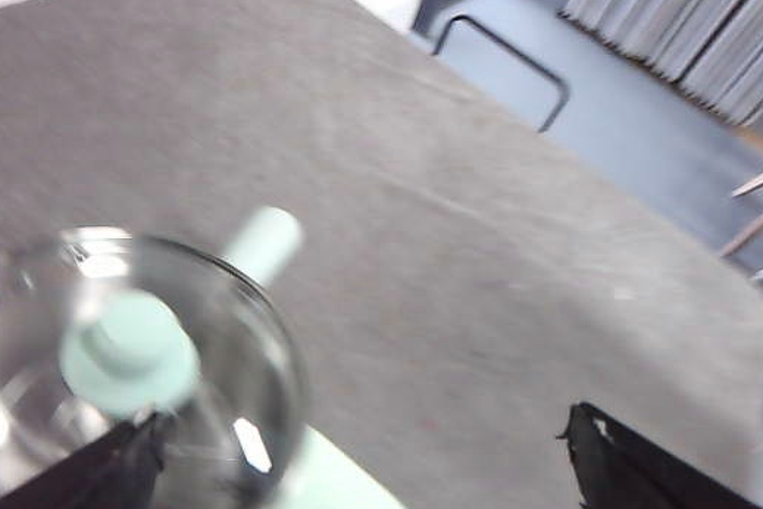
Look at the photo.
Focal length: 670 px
Query: From the wrist camera's view, which side of the lid at (3, 355) faces toward the gripper: left or right?
[A] right [B] left
Result: [A] right
Query: If you packed items into a bag while scanning the picture left to right, would the lid at (3, 355) go in after the green knob at (128, 350)?
[A] no [B] yes
Result: [A] no
Query: To keep clear of the green knob at (128, 350), should the operator jog the gripper to the right or left, as seen in the camera image?
[A] right [B] left
Result: [A] right
